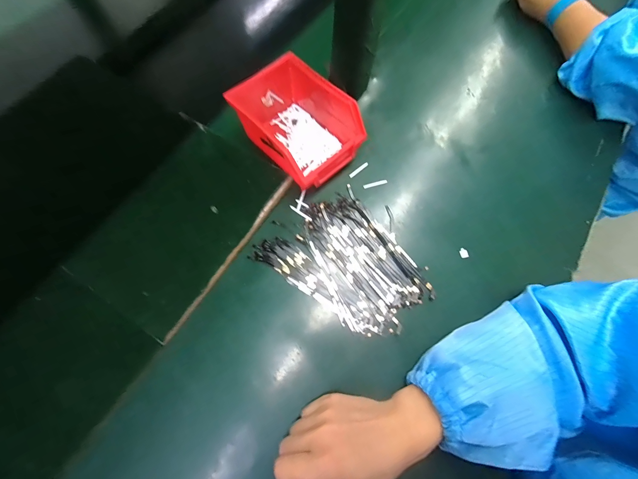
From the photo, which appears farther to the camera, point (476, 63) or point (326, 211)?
point (476, 63)

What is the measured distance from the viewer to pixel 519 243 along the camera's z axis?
0.357 meters

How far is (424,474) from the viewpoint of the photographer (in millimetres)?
314

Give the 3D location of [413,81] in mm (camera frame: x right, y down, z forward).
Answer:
(147, -246, 453)

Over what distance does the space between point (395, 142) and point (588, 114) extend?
28.7cm

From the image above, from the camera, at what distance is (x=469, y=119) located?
423 mm

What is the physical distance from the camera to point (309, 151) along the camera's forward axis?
39.0cm

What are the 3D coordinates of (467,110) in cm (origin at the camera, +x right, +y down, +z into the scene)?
(22.0, -19.2, 43.1)

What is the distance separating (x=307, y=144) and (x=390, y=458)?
0.354 m

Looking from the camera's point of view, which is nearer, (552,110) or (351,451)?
(351,451)

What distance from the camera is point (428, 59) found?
466mm

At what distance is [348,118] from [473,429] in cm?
33.8

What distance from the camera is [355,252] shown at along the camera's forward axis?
1.137 ft

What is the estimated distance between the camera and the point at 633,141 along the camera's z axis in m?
0.485

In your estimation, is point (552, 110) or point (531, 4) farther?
point (531, 4)

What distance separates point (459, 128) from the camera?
0.420m

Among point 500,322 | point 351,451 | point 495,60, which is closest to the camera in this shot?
point 351,451

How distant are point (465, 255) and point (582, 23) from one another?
417mm

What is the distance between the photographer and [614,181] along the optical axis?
0.558 m

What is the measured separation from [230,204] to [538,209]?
396 millimetres

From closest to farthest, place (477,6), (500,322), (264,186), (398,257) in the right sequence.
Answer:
1. (500,322)
2. (398,257)
3. (264,186)
4. (477,6)

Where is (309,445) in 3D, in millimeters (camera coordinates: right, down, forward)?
(-8, 173, 244)

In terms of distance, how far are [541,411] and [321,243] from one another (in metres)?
0.255
